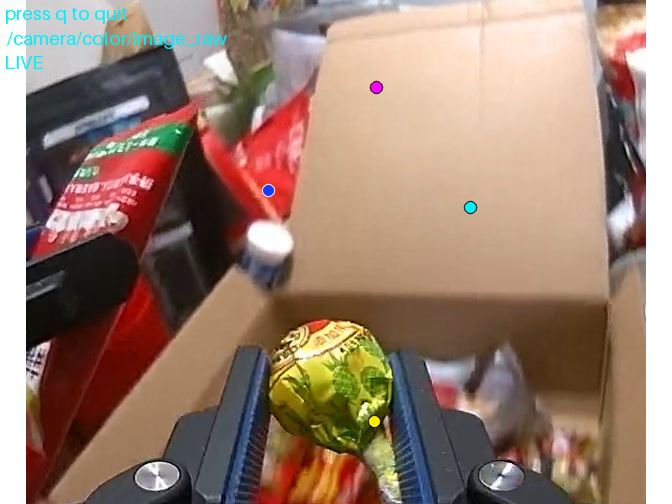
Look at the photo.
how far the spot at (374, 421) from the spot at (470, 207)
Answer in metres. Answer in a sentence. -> They're about 0.296 metres apart.
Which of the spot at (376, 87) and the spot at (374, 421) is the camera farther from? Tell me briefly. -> Looks like the spot at (376, 87).
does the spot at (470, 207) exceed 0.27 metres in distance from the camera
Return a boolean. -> True
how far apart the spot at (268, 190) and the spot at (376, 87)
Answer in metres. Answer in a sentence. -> The distance is about 0.150 metres.
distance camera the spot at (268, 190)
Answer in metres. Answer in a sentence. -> It's roughly 0.543 metres from the lens.
